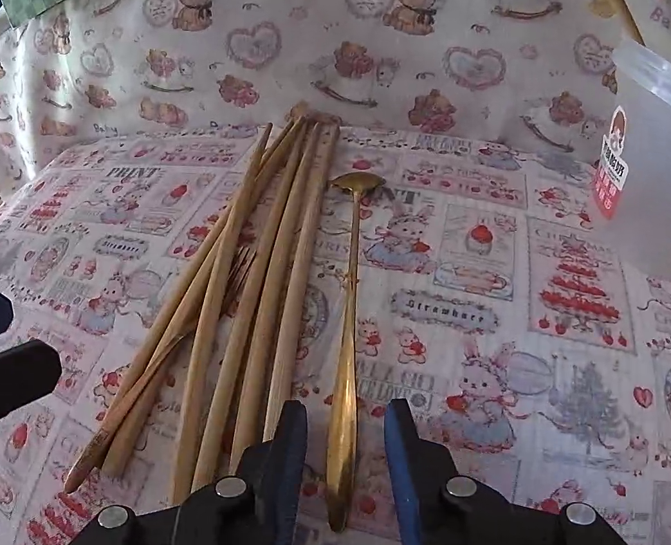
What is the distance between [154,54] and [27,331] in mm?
195

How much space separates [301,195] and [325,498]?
14.4 cm

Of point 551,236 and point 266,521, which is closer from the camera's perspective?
point 266,521

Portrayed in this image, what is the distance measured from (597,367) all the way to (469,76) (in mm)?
171

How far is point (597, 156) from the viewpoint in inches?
8.22

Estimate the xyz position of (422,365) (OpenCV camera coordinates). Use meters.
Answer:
(0.032, 0.033, 0.137)

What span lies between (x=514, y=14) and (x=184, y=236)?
0.701 feet

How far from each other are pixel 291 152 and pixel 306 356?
0.138 m

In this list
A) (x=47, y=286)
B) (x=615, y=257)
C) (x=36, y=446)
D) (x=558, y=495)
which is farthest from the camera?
(x=47, y=286)

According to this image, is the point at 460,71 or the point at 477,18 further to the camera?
the point at 460,71

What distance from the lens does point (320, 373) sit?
5.48 inches

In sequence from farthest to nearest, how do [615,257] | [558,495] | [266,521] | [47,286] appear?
1. [47,286]
2. [615,257]
3. [558,495]
4. [266,521]

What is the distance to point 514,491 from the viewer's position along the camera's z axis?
10.3 cm

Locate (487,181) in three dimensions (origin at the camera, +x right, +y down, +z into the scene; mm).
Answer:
(84, -52, 206)

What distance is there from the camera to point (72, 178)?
0.268 meters

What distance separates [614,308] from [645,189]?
0.057m

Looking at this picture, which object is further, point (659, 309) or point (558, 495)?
point (659, 309)

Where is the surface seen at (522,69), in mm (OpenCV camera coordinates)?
(104, -119, 187)

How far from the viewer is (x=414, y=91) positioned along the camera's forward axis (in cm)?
22.0

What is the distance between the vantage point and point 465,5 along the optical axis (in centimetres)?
16.8

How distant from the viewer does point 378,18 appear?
18.9 cm

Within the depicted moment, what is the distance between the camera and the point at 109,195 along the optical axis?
0.237 metres

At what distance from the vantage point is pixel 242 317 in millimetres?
153
